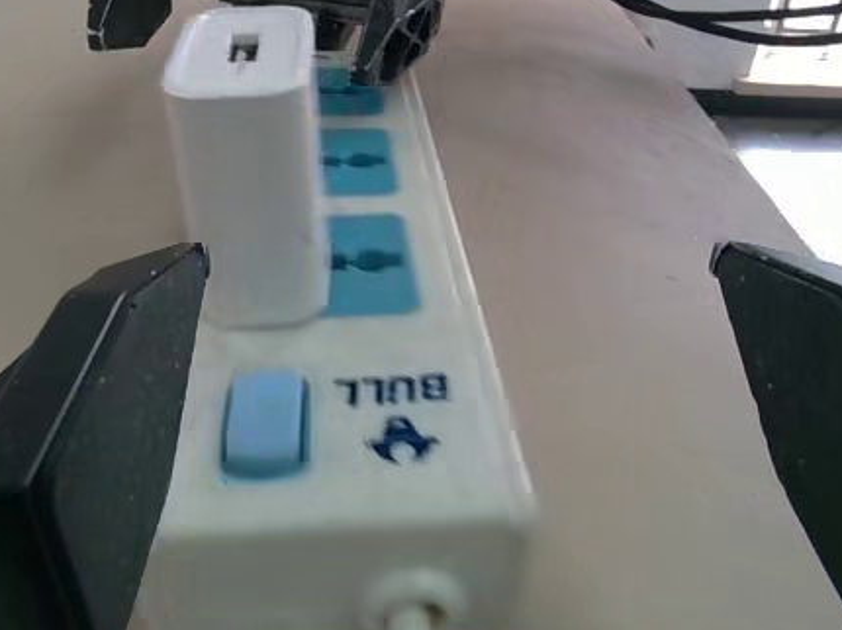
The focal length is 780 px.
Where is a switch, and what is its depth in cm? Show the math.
Pixel: (261, 427)
Edges: (222, 425), (310, 425)
Size in the image = 310 - 222 = 88 px
Physical size ≈ 1.3 cm
Depth = focal length · physical size / size in the image = 780 · 1.3 / 88 = 11.5 cm
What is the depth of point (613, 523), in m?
0.146
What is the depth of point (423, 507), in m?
0.108
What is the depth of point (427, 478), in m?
0.113
